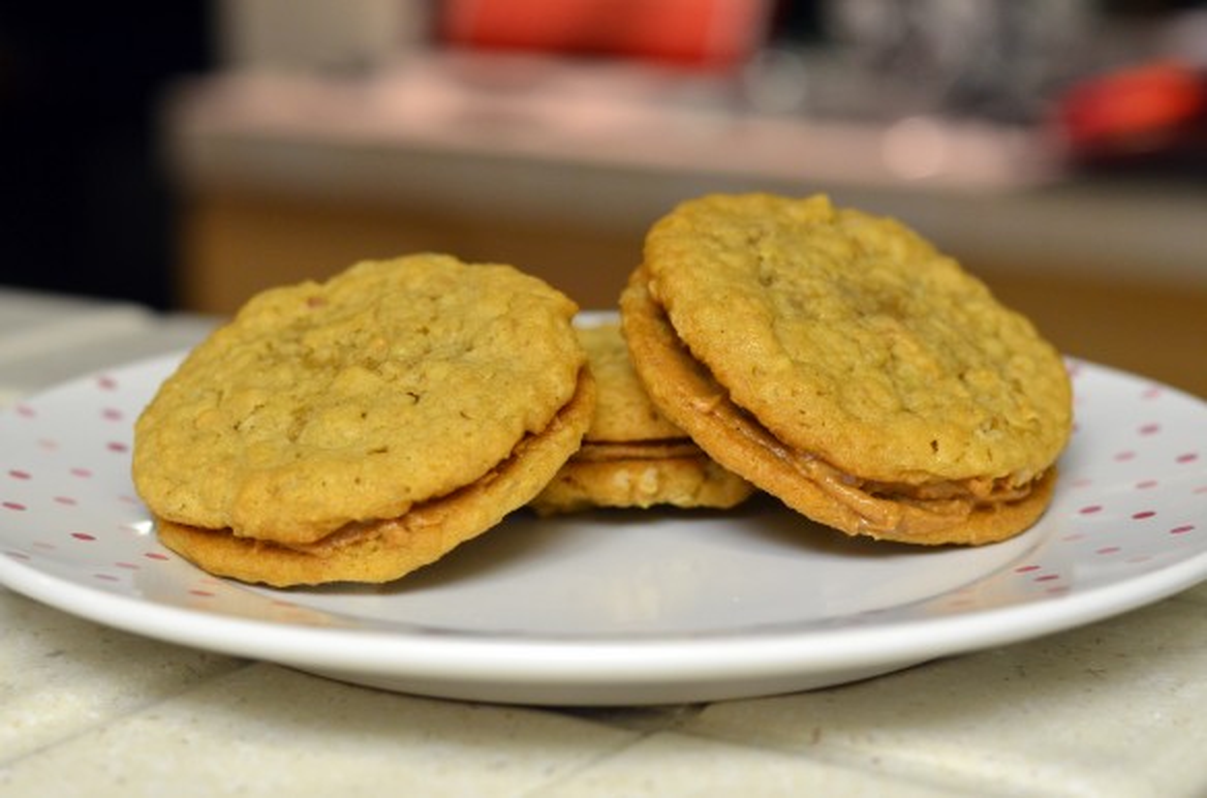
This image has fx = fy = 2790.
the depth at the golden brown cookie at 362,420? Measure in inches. 17.1in.
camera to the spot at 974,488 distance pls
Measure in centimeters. 45.1cm.
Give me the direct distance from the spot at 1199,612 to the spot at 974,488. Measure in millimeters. 42mm.
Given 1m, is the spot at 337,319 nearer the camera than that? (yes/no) Yes.
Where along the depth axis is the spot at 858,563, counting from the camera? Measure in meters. 0.449m.
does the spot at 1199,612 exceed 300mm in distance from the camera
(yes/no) Yes.
